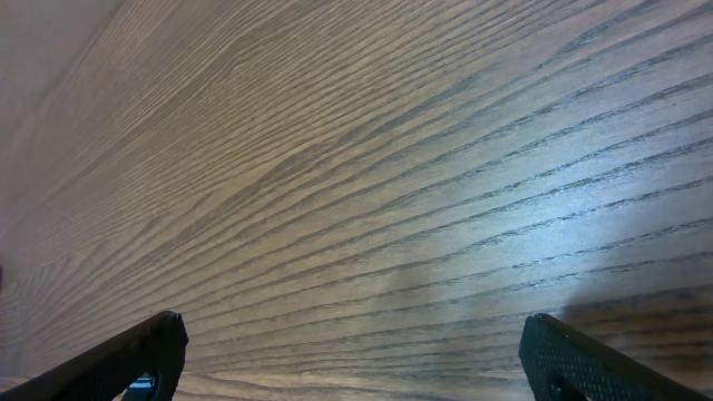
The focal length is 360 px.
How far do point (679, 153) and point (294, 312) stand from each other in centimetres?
17.7

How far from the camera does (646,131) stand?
0.118 meters

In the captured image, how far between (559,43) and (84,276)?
0.443 meters

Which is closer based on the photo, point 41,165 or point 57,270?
point 57,270

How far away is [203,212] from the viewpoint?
25.7cm

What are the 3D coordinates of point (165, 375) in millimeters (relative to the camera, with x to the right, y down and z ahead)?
(-45, 42, 86)

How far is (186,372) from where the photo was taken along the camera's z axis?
249 mm

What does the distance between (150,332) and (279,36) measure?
20.1 cm

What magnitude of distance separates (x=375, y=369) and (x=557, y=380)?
10.0cm

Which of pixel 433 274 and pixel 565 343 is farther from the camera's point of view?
pixel 433 274

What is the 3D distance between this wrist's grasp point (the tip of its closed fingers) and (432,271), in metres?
0.070

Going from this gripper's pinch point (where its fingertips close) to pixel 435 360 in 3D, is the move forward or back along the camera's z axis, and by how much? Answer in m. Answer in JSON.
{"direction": "forward", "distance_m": 0.056}

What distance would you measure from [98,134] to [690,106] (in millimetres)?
469

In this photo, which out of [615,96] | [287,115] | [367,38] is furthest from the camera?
[287,115]

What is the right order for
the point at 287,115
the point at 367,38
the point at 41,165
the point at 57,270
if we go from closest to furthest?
the point at 367,38 → the point at 287,115 → the point at 57,270 → the point at 41,165

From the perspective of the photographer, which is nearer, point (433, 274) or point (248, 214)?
point (433, 274)

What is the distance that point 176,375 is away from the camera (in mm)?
91

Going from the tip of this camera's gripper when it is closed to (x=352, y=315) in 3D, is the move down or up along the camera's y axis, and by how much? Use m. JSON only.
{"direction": "down", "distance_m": 0.022}

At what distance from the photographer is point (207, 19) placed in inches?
11.10

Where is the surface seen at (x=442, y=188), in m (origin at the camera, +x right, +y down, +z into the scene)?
(0.039, -0.004, 0.157)

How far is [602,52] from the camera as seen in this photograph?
0.128 meters

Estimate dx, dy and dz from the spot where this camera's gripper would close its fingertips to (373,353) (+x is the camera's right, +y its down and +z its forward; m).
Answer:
(0.010, 0.037, 0.073)

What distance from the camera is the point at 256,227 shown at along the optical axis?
223 mm

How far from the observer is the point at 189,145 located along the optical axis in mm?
276

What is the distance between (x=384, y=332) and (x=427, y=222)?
5.4 cm

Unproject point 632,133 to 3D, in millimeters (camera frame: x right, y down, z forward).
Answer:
(94, -22, 121)

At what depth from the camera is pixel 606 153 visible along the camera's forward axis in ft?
0.407
